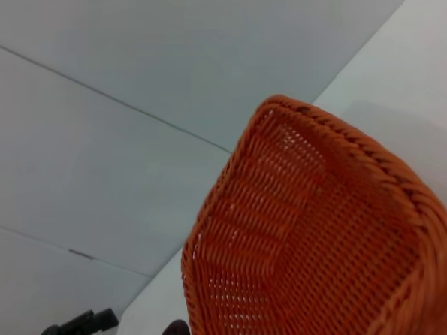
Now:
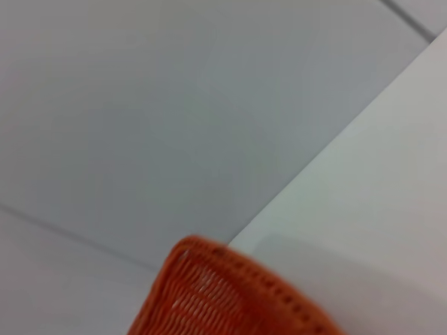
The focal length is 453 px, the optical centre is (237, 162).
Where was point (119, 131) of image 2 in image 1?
[189, 12]
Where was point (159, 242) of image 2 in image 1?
[227, 129]
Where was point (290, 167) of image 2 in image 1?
[353, 49]
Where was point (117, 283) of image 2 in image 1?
[191, 170]
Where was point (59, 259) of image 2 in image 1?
[140, 145]
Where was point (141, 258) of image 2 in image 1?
[211, 145]
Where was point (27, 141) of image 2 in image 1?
[109, 25]
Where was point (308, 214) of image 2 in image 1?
[370, 90]
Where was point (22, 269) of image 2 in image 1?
[109, 154]
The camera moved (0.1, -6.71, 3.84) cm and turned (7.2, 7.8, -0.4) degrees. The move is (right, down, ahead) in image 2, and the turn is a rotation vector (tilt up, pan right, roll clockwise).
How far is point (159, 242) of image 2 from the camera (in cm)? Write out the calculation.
Match in image 1: (227, 129)
Lens distortion: small
Without the rotation = (227, 129) rotated by (-7.2, -7.8, 0.4) degrees = (165, 186)
Shift in y = 186 - 242 = -56 px
Pixels from centre = 186 - 162 = 24 px
Depth = (focal length · move down - pixels from centre · move ahead) / shift = (453 · (-6.71) - 24 · 3.84) / (-56) = (-3039.63 - 92.16) / (-56) = -3131.79 / (-56) = 55.9 cm
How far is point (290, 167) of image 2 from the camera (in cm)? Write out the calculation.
Match in image 1: (353, 49)
Lens distortion: small
Without the rotation = (353, 49) rotated by (-7.2, -7.8, 0.4) degrees = (288, 111)
Shift in y = 111 - 167 = -56 px
Pixels from centre = 111 - 162 = -51 px
Depth = (focal length · move down - pixels from centre · move ahead) / shift = (453 · (-6.71) - (-51) · 3.84) / (-56) = (-3039.63 - (-195.84)) / (-56) = -2843.79 / (-56) = 50.8 cm
